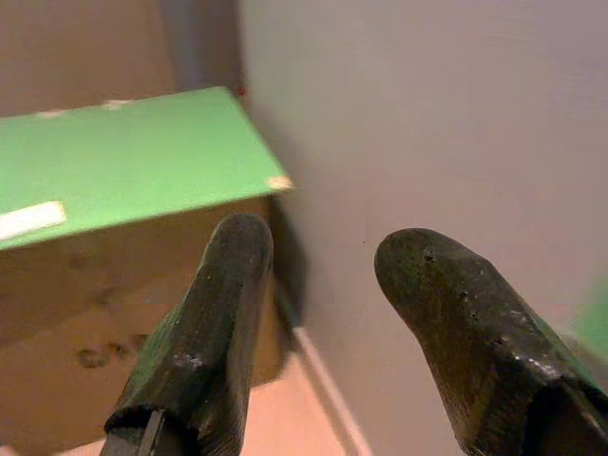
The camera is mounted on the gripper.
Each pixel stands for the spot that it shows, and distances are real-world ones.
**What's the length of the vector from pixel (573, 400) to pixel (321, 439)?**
About 82.5 cm, straight-line.

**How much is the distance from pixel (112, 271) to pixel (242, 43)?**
It's about 54.5 cm.

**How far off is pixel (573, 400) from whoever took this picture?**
About 5.4 cm.

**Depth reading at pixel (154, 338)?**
6.4 cm, roughly.

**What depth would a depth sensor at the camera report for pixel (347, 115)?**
Looks like 45.2 cm.

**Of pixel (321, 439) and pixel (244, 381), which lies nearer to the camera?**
Pixel (244, 381) is in front.

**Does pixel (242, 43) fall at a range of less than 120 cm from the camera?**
Yes

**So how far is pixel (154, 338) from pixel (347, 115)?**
It's about 42.3 cm.

